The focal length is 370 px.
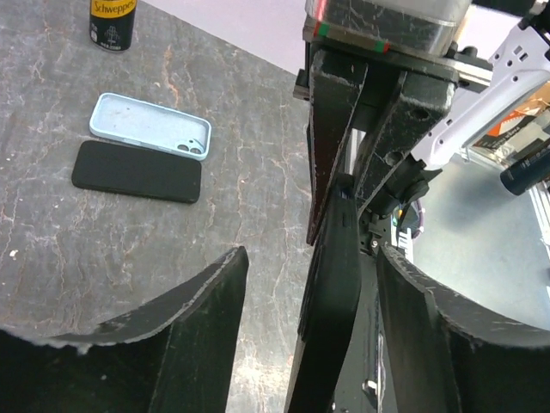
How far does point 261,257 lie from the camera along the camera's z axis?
0.502 m

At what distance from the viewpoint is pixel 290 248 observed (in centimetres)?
52.5

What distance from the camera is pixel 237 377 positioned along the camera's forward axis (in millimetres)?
412

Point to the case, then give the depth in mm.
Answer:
(333, 311), 100 mm

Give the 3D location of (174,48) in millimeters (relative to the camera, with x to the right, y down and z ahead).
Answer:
(-169, -268, 652)

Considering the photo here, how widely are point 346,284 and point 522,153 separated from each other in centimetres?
92.3

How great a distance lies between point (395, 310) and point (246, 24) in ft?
2.380

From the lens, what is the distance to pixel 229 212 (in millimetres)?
521

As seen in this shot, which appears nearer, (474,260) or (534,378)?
(534,378)

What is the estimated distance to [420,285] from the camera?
95mm

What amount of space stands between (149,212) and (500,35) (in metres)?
0.672

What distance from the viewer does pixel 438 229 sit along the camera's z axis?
2.160ft

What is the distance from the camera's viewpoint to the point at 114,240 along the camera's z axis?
445mm

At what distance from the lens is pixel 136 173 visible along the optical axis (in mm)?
493

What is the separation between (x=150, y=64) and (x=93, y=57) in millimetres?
80

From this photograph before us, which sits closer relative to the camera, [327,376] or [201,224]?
[327,376]

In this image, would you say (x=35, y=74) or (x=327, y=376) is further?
(x=35, y=74)

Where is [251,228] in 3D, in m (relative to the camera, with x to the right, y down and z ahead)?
(-0.031, 0.030, 0.520)
